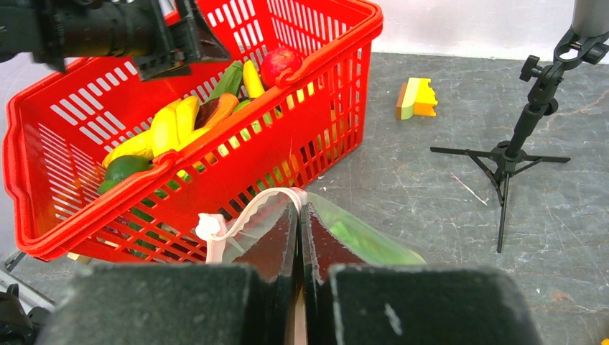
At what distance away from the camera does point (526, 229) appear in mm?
412

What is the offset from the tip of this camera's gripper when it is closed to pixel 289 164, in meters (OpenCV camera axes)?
(-0.018, -0.029, 0.296)

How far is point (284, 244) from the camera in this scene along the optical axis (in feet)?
0.30

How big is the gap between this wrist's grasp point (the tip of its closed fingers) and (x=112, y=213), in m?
0.23

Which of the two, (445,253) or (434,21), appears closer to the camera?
(445,253)

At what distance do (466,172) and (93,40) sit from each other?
0.52 m

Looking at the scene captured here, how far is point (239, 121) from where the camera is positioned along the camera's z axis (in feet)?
1.03

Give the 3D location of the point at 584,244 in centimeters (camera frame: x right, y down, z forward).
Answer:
(35.3, 8.9, 38.7)

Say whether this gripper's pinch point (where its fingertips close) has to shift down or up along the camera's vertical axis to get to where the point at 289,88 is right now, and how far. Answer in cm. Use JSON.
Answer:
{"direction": "up", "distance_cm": 10.7}

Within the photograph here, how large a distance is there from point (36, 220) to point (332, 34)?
416 millimetres

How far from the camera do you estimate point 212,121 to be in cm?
51.9

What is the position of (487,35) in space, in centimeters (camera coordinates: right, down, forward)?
(35.9, -26.9, 59.9)

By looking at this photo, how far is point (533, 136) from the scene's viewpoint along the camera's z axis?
48.8 centimetres

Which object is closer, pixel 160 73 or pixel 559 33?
pixel 160 73

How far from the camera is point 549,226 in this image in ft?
1.34

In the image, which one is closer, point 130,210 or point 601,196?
point 130,210

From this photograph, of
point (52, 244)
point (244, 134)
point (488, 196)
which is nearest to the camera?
point (52, 244)

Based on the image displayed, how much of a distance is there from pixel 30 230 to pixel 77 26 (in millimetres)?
199

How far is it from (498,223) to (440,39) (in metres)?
0.41

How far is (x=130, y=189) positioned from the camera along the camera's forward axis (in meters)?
0.29

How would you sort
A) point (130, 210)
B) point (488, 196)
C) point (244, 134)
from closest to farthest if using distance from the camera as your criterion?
point (130, 210)
point (244, 134)
point (488, 196)

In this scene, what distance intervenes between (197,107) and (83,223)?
0.30 m

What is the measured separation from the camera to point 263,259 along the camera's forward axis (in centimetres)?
8.2

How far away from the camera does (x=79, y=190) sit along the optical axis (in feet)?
1.35

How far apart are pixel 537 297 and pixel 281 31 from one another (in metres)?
0.56

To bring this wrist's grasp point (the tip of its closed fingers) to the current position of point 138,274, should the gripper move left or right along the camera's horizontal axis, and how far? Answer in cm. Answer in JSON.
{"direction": "left", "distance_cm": 1.6}

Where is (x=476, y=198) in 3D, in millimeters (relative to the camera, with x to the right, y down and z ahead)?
(254, 36, 453)
